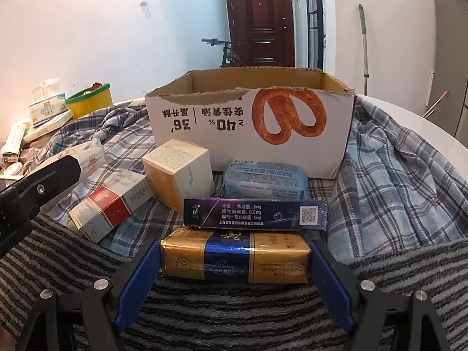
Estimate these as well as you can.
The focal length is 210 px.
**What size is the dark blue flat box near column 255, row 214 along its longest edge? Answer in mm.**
95 mm

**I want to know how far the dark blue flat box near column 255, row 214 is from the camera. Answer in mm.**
133 mm

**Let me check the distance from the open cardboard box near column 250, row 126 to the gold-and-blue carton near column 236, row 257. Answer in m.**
0.131 m

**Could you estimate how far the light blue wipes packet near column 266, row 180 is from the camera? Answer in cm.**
18.4 cm

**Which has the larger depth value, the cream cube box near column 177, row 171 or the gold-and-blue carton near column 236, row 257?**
The cream cube box

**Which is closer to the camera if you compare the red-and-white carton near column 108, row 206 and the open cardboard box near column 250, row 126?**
The red-and-white carton

